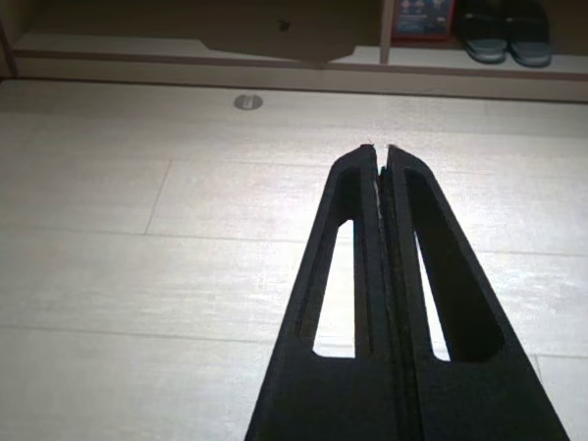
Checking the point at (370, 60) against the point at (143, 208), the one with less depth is the point at (143, 208).
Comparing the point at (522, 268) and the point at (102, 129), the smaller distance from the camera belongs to the point at (522, 268).
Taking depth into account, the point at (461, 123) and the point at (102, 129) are 71.4 cm apart.
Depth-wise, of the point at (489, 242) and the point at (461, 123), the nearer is the point at (489, 242).
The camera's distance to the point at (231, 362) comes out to 89.2 cm.
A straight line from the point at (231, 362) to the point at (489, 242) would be 46.2 cm long.
